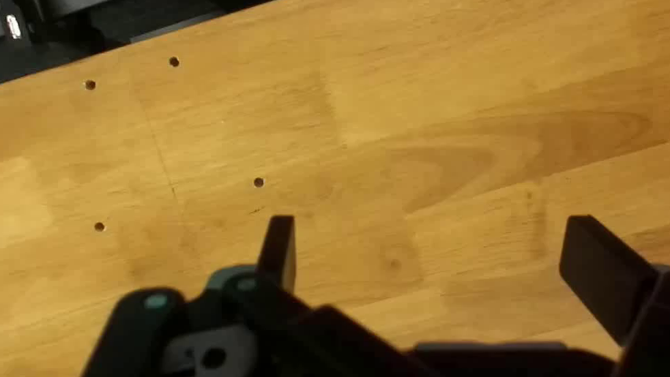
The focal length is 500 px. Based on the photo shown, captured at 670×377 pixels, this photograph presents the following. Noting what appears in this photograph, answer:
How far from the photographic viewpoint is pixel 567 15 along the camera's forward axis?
1.418 feet

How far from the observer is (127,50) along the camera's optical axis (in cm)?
45.2

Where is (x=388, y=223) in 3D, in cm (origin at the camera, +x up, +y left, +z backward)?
(-3.3, -5.1, -47.3)

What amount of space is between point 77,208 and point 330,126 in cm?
25.4

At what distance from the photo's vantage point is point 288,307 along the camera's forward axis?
0.105 metres

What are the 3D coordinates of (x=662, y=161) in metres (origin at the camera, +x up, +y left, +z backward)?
(0.025, -0.300, -0.453)

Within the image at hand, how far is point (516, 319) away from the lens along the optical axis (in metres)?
0.486

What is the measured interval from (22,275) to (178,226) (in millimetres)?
164

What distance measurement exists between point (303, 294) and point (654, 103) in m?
0.367

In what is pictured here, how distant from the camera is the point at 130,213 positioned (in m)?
0.481

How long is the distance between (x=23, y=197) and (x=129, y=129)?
0.124 metres

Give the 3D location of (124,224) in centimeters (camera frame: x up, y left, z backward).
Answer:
(-3.4, 20.1, -48.3)

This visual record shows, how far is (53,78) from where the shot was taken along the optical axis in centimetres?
45.9

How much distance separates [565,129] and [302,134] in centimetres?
24.0

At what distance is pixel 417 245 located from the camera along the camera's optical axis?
0.476m

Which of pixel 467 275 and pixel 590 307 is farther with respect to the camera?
pixel 467 275

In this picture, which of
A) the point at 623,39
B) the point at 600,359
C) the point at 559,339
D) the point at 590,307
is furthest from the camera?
the point at 559,339

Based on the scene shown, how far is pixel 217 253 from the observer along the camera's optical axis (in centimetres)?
48.5

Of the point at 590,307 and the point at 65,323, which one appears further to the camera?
the point at 65,323

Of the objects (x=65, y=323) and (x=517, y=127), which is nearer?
(x=517, y=127)

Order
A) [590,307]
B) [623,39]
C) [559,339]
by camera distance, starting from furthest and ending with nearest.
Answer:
[559,339]
[623,39]
[590,307]

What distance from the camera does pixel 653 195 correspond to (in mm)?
459

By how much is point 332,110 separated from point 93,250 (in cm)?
26.8
